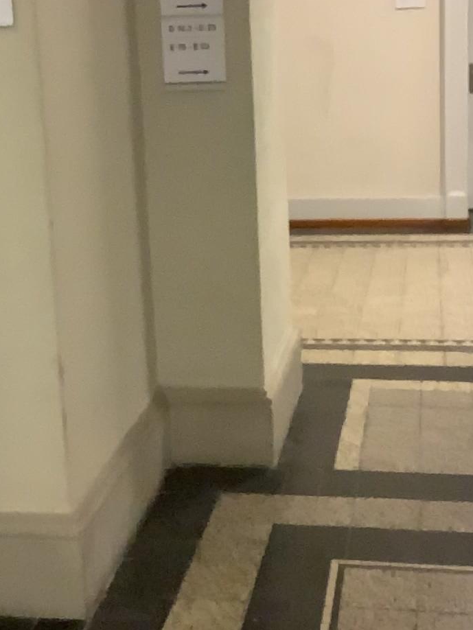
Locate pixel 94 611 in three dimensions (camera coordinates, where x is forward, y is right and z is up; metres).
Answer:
(2.98, -0.37, -0.77)

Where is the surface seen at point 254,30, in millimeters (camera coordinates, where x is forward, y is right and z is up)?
(3696, 60, 970)

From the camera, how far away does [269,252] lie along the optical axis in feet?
12.5

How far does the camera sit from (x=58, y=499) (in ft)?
9.64

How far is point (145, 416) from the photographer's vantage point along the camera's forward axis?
356 centimetres

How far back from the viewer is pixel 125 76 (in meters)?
3.40

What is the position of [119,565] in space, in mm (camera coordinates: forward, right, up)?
(3190, -327, -703)

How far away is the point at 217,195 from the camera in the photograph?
370 cm

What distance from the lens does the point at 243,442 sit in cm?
382

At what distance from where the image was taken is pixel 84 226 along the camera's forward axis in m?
3.00

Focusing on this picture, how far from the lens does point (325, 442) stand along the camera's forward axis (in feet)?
13.1

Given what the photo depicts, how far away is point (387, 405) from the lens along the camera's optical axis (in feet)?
14.1
